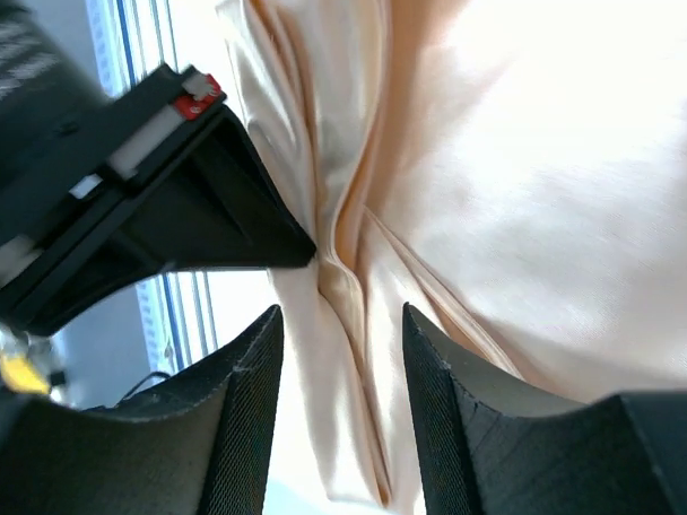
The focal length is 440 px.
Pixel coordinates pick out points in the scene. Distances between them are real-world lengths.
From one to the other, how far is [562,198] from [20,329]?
6.33 inches

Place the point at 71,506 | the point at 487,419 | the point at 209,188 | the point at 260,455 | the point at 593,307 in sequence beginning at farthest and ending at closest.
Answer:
1. the point at 209,188
2. the point at 593,307
3. the point at 260,455
4. the point at 487,419
5. the point at 71,506

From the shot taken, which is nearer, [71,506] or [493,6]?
[71,506]

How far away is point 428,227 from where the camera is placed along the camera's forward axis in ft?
0.562

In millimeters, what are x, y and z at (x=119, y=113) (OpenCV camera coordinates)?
(-67, -43, 131)

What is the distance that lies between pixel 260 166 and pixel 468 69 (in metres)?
0.088

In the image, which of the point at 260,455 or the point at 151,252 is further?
the point at 151,252

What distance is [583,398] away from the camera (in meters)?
0.141

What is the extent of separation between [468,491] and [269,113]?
19.8 centimetres

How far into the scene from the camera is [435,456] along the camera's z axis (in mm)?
99

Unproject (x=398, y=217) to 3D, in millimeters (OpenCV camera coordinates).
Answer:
(22, -16, 181)

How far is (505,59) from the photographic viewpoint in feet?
0.454

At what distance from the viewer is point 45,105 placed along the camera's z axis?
12.5 cm

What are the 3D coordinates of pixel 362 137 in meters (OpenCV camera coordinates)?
(0.008, -0.051, 0.186)

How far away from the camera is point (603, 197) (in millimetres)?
126

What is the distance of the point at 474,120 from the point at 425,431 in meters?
0.102

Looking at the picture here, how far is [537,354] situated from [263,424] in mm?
94

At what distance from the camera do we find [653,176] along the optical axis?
11.7 centimetres

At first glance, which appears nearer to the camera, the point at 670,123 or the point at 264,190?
the point at 670,123

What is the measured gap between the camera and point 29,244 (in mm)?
119

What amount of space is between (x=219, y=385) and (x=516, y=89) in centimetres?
12.2

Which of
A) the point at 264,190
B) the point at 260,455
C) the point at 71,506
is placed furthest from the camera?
the point at 264,190

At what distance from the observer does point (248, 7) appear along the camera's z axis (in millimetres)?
214
